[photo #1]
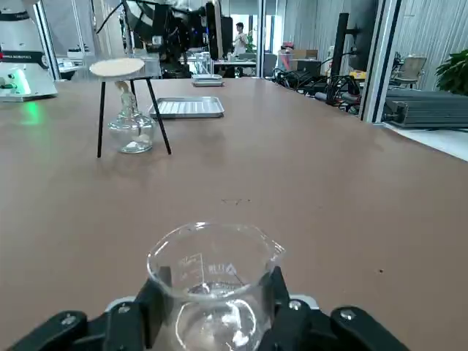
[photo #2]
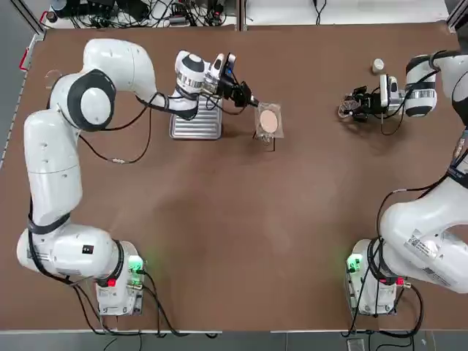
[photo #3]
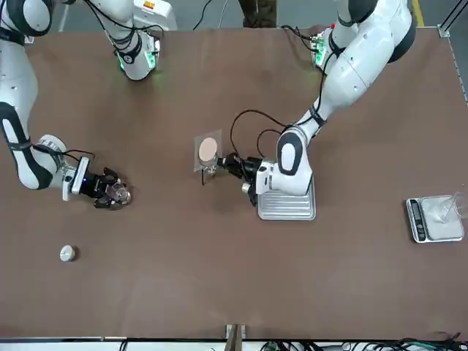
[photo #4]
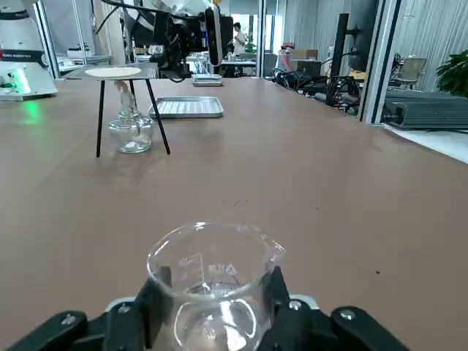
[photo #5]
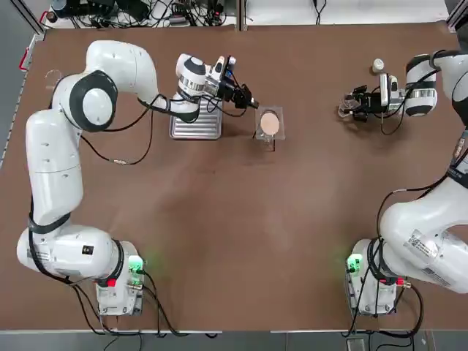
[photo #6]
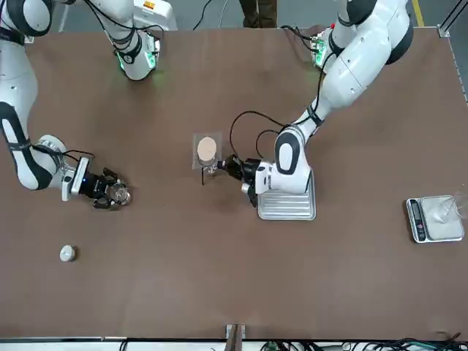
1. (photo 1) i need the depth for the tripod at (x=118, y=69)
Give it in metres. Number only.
0.428
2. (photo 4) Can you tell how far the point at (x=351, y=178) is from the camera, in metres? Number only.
0.401
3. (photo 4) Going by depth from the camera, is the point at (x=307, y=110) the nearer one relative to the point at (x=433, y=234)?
No
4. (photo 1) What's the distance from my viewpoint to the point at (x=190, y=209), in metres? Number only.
0.318
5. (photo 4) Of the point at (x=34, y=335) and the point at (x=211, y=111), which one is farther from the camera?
point at (x=211, y=111)
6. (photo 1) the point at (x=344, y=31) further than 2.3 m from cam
No
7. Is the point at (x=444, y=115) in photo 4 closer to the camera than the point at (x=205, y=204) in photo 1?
No
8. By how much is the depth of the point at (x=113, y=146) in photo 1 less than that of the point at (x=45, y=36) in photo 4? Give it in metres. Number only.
0.929
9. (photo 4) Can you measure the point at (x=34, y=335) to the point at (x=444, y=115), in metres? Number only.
0.870
